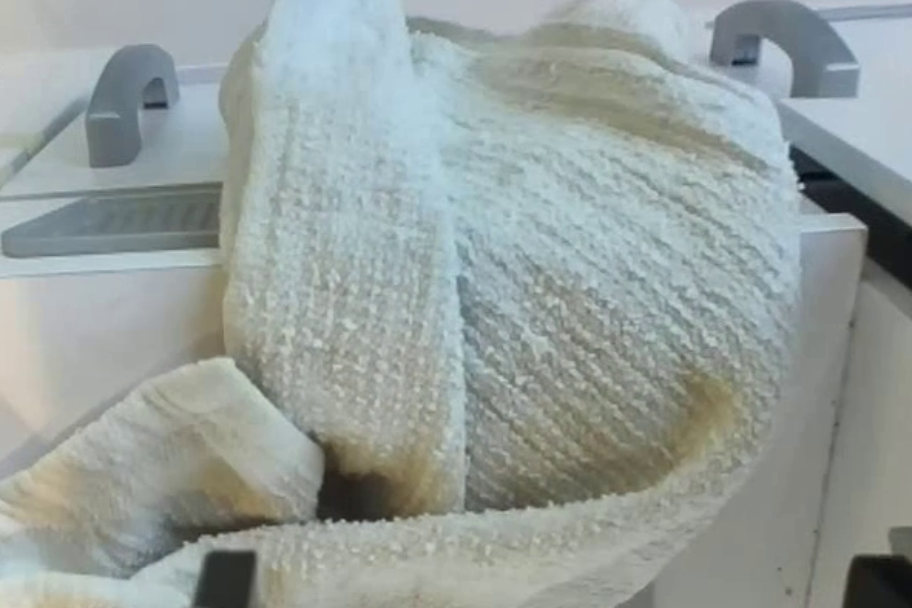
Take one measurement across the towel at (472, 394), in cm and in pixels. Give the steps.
Real size ~ 13.0 cm
Edges: (222, 256), (705, 524)
Apparent size = sqrt((705 - 222)**2 + (524 - 256)**2) = 552 px
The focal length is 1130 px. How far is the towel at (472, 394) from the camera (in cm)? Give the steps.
Depth = focal length * real size / apparent size = 1130 * 13.0 / 552 = 26.6 cm
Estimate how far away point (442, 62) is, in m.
0.321
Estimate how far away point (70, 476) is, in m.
0.292
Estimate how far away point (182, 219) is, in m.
0.316
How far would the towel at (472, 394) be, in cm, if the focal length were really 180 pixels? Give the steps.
Depth = focal length * real size / apparent size = 180 * 13.0 / 552 = 4.2 cm
